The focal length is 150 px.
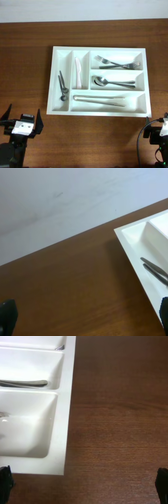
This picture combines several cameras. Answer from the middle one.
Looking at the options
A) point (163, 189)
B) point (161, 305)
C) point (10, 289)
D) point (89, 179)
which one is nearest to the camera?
point (161, 305)

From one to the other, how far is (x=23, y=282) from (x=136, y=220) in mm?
441

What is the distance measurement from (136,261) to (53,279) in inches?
9.60

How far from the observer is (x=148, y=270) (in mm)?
323

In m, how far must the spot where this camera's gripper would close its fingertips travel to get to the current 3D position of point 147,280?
0.185

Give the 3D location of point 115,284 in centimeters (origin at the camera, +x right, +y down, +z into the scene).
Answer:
(7.1, 7.2, 33.2)

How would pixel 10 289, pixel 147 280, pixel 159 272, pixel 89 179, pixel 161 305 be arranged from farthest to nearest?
1. pixel 89 179
2. pixel 10 289
3. pixel 159 272
4. pixel 147 280
5. pixel 161 305

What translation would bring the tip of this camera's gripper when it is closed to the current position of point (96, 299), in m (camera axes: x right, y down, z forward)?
(0.024, 0.066, 0.225)

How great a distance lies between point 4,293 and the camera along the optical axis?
48.1 cm

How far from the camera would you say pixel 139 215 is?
0.560 meters

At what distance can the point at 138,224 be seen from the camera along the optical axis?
40.7 centimetres

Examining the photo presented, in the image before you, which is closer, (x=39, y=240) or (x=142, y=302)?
(x=142, y=302)

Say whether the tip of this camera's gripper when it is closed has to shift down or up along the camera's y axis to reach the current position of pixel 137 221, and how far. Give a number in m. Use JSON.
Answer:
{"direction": "up", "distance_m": 0.118}

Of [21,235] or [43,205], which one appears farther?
[21,235]

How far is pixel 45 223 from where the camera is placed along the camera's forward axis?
604mm

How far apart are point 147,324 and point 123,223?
391 millimetres

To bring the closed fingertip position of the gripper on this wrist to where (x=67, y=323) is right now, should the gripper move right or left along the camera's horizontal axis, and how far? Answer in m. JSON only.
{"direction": "left", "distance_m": 0.035}

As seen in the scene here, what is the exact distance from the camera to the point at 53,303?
36.2 cm

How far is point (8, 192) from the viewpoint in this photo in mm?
539

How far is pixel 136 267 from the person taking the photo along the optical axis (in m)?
0.280

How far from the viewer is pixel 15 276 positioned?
0.548m

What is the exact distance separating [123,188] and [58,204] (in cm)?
25.2

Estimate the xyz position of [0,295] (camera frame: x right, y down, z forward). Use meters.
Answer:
(-0.264, 0.136, 0.484)

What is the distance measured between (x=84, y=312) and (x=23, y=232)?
1.452 feet

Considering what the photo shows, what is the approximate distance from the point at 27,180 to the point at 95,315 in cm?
48.7

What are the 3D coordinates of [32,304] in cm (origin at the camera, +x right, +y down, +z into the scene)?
(-13.1, 13.3, 38.9)

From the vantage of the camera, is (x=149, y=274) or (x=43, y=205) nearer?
(x=149, y=274)
